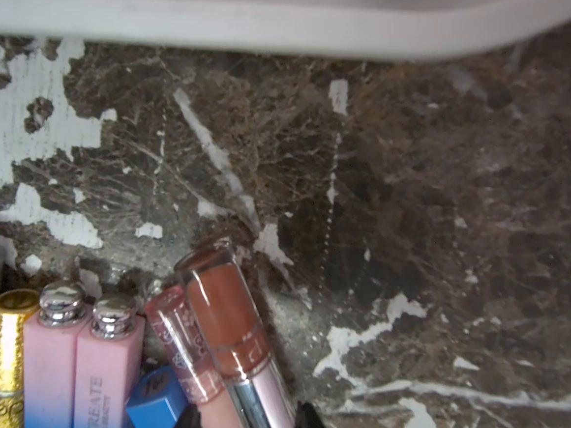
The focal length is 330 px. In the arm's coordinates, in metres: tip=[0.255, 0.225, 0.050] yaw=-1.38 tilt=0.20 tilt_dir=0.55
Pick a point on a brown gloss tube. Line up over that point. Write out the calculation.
Brown gloss tube: at (226, 316)
Where the gripper would land: (253, 336)
Gap right in the image ~ -0.010 m
Gap up in the image ~ 0.008 m
Image right, in the arm's axes = (cos(yaw), sin(yaw)) = (cos(-1.38), sin(-1.38)) = (0.190, -0.982)
Image up, in the arm's axes = (-sin(yaw), cos(yaw)) = (0.982, 0.190)
Move = gap right * image right + gap up * image up = -0.010 * (0.190, -0.982) + 0.008 * (0.982, 0.190) = (0.006, 0.011) m
Target = tip + move = (0.255, 0.225) + (0.006, 0.011) = (0.261, 0.236) m
Distance to move = sqrt(0.006**2 + 0.011**2) = 0.013 m
Lined up already (within 0.02 m)? 0.013 < 0.02, so yes
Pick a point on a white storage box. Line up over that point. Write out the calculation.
White storage box: at (237, 20)
Where the gripper would land: (253, 336)
Gap right in the image ~ -0.001 m
Gap up in the image ~ 0.087 m
Image right, in the arm's axes = (cos(yaw), sin(yaw)) = (cos(-1.38), sin(-1.38)) = (0.190, -0.982)
Image up, in the arm's axes = (-sin(yaw), cos(yaw)) = (0.982, 0.190)
Move = gap right * image right + gap up * image up = -0.001 * (0.190, -0.982) + 0.087 * (0.982, 0.190) = (0.085, 0.018) m
Target = tip + move = (0.255, 0.225) + (0.085, 0.018) = (0.340, 0.243) m
Distance to move = sqrt(0.085**2 + 0.018**2) = 0.087 m
Lined up already (within 0.02 m)? 0.087 >= 0.02, so no
